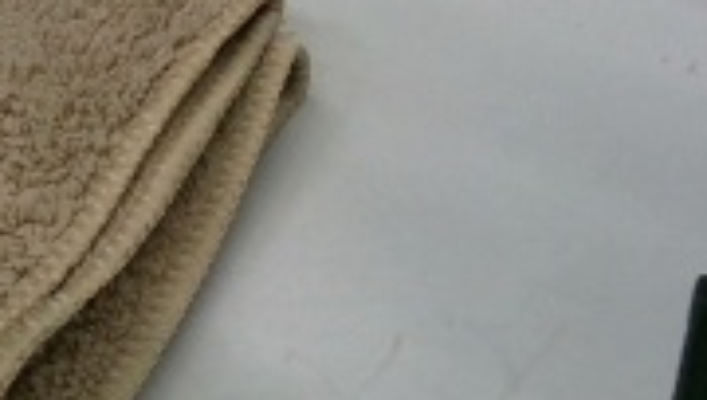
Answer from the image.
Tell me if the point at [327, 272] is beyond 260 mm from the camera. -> no
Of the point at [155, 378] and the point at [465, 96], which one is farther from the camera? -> the point at [465, 96]
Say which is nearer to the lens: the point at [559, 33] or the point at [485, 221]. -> the point at [485, 221]
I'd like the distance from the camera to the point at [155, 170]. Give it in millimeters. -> about 140 mm
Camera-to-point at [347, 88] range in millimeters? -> about 176 mm
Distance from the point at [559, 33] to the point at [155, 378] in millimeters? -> about 106 mm
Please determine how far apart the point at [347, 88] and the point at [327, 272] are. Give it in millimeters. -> about 44 mm
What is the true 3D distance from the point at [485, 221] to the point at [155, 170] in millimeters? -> about 58 mm
